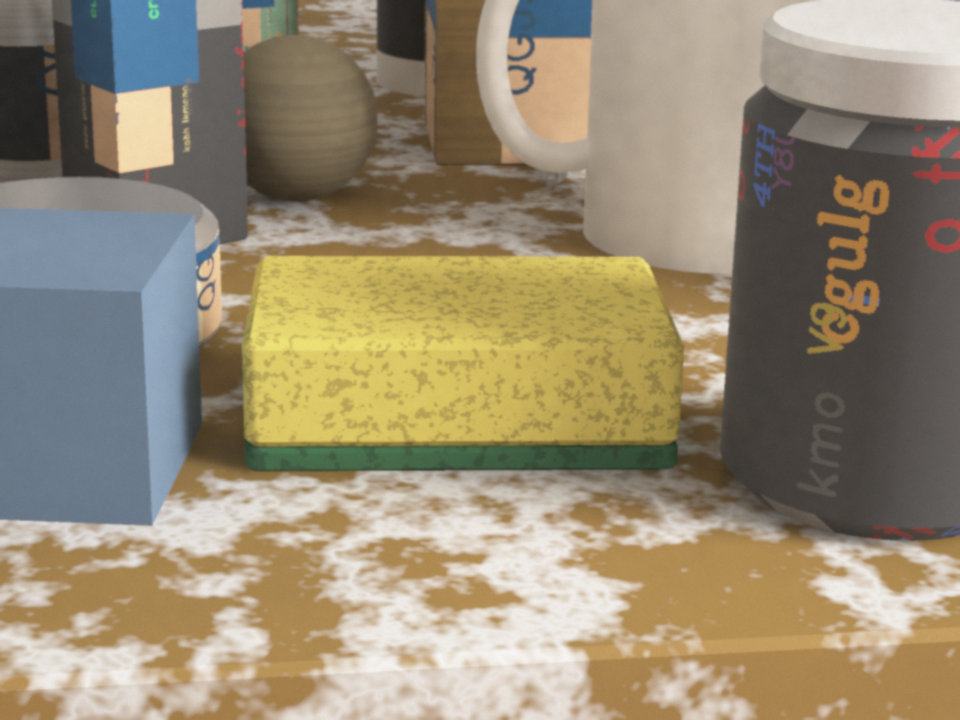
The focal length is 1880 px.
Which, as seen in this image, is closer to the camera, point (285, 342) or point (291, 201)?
point (285, 342)

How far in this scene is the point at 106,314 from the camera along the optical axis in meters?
0.395

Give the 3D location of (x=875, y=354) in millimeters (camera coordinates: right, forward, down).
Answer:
(82, 392, -1)

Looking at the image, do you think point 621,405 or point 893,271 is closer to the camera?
point 893,271

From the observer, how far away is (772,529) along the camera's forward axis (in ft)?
1.366

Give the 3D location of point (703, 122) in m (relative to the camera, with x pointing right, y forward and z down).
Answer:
(0.068, 0.571, -0.072)

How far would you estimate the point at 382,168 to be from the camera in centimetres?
69.7

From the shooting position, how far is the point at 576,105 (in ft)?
2.290

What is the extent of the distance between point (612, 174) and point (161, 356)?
220mm

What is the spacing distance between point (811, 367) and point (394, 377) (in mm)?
96

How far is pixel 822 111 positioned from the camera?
1.271 ft

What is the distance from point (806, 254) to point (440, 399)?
93 millimetres

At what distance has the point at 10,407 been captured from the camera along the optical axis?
1.324ft

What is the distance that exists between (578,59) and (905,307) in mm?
325

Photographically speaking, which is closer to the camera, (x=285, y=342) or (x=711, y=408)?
(x=285, y=342)

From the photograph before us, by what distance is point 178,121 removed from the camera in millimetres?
581

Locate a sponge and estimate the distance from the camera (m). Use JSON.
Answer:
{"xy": [459, 365], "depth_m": 0.432}

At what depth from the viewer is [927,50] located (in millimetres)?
375
